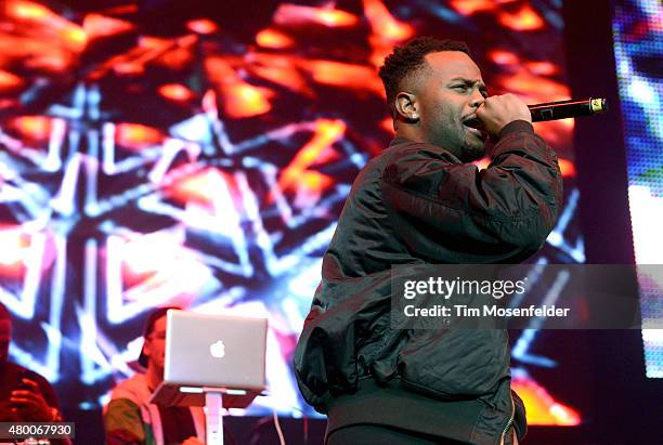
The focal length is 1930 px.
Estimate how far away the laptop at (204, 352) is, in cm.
366.0
